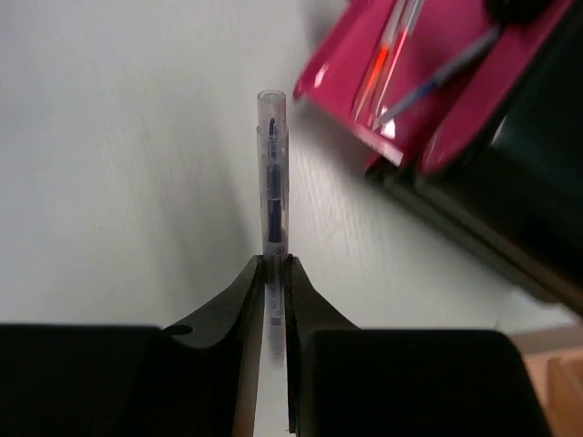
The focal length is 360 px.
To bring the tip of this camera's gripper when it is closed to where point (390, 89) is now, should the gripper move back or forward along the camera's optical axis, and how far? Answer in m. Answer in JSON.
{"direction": "forward", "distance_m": 0.096}

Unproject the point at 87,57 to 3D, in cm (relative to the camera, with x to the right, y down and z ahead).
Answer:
(-17.9, -14.6, 31.0)

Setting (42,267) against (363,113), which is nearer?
(363,113)

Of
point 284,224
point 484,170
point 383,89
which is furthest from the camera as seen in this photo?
point 383,89

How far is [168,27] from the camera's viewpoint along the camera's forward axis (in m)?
0.309

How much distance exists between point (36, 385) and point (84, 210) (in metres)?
0.339

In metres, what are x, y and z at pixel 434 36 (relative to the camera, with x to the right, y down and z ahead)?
(0.098, -0.129, 0.243)

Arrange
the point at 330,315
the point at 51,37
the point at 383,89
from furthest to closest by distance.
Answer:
1. the point at 51,37
2. the point at 383,89
3. the point at 330,315

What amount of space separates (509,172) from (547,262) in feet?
0.163

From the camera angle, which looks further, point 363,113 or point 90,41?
point 90,41

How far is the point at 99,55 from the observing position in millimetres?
310

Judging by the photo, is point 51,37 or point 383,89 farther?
point 51,37

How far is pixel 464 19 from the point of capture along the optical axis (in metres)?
0.242

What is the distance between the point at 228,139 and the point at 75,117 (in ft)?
0.451

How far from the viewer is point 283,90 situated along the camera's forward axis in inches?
12.51

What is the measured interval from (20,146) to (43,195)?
0.155ft

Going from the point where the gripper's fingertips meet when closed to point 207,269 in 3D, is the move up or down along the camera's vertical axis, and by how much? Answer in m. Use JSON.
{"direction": "down", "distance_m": 0.026}

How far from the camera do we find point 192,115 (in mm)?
318

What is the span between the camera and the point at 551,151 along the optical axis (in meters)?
0.145

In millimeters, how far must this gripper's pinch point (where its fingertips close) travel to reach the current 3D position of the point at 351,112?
139

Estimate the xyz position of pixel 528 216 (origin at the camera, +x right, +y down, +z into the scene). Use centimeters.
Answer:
(10.2, -0.3, 15.2)

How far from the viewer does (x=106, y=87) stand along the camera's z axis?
0.313 metres

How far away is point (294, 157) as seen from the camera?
32.4 cm

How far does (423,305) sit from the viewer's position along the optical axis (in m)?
0.344

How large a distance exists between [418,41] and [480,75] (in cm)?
7.3

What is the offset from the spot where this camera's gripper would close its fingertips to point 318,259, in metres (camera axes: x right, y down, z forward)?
(0.031, 0.016, 0.186)

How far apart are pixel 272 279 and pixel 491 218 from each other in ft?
0.332
